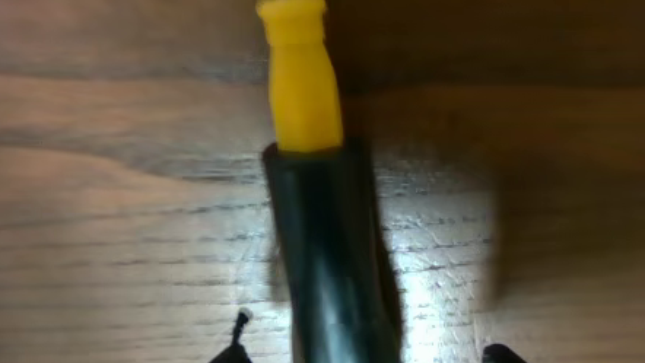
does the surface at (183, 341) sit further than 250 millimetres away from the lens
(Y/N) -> N
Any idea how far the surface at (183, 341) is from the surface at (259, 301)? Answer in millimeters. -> Estimated: 24 millimetres.
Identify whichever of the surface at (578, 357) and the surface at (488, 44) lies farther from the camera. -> The surface at (578, 357), by depth.
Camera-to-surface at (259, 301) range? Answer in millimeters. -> Around 110 millimetres.
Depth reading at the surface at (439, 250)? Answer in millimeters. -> It's roughly 98 millimetres from the lens.
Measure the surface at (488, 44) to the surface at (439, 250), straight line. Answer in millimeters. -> ~42 millimetres
